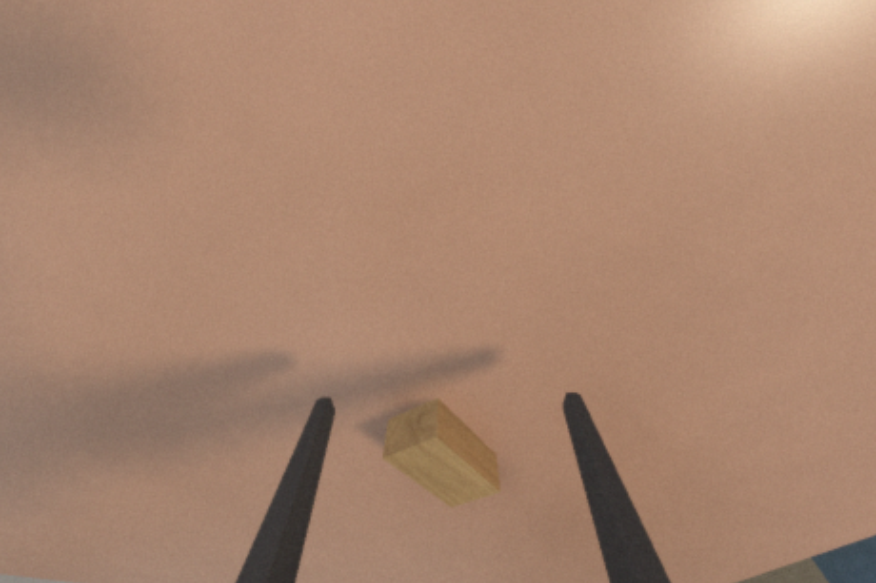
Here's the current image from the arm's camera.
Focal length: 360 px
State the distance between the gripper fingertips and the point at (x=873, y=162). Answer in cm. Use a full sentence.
The gap between the jaw tips and the point at (x=873, y=162) is about 13.9 cm.
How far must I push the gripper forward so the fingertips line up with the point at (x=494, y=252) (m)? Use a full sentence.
Moving straight along its axis, the tool tip reaches the level of the point at (x=494, y=252) after 0.029 m.
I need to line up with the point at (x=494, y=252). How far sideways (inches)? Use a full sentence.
To line the gripper up with the point at (x=494, y=252), it needs to move 0.6 in to the right.
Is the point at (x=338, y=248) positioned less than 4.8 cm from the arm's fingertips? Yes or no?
no
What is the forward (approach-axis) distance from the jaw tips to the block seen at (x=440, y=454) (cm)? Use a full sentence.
To be level with the block seen at (x=440, y=454), the gripper must still advance 0.5 cm.
